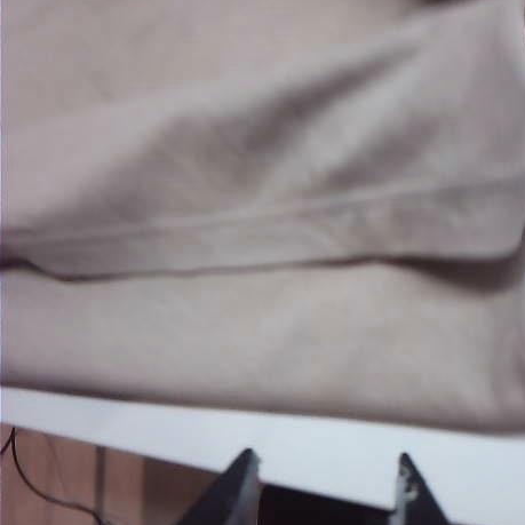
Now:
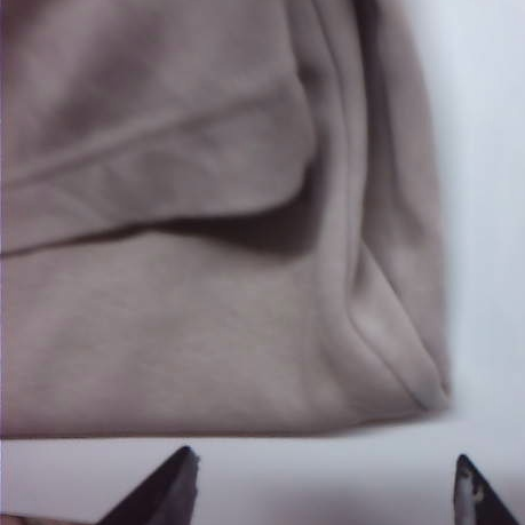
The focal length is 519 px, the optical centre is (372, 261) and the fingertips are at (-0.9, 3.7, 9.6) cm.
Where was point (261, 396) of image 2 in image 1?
[458, 395]
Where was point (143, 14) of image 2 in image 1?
[423, 116]
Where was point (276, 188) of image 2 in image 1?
[502, 240]
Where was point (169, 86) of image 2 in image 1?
[432, 166]
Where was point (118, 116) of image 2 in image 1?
[381, 180]
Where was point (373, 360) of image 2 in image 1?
out of view
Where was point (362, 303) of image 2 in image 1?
out of view
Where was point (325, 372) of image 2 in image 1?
[518, 382]
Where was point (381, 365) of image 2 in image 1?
out of view
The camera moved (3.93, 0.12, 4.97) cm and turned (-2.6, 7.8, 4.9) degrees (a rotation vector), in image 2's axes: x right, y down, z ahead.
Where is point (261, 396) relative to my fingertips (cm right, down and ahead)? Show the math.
Match in image 1: (458, 395)
Lens distortion: small
With the camera's turn undone = (458, 395) rotated by (2.6, -7.8, -4.9) degrees = (396, 364)
Parallax in x = 396 - 261 = 135 px
Pixels from centre = 396 - 372 = 24 px
Depth = (focal length × move right - pixels from centre × move ahead) / parallax = (519 × 3.93 - 24 × 4.97) / 135 = (2039.67 - 119.28) / 135 = 1920.39 / 135 = 14.2 cm
Right of the camera = (x - centre x) × depth / focal length = (261 - 372) × 14.2 / 519 = -3.0 cm
Down from the camera = (y - centre y) × depth / focal length = (396 - 261) × 14.2 / 519 = 3.7 cm
From the fingertips = (right, down, depth) - fingertips = (-3.0, 3.7, 14.2) - (-0.9, 3.7, 9.6) = (-2.1, 0.0, 4.6) cm
Between the fingers? no
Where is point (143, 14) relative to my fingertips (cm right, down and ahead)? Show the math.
Match in image 1: (423, 116)
Lens distortion: small
With the camera's turn undone = (423, 116) rotated by (2.6, -7.8, -4.9) degrees = (339, 90)
Parallax in x = 339 - 143 = 196 px
Pixels from centre = 339 - 372 = -33 px
Depth = (focal length × move right - pixels from centre × move ahead) / parallax = (519 × 3.93 - (-33) × 4.97) / 196 = (2039.67 - (-164.01)) / 196 = 2203.68 / 196 = 11.2 cm
Right of the camera = (x - centre x) × depth / focal length = (143 - 372) × 11.2 / 519 = -4.9 cm
Down from the camera = (y - centre y) × depth / focal length = (14 - 261) × 11.2 / 519 = -5.3 cm
From the fingertips = (right, down, depth) - fingertips = (-4.9, -5.3, 11.2) - (-0.9, 3.7, 9.6) = (-4.0, -9.0, 1.6) cm
Between the fingers? no
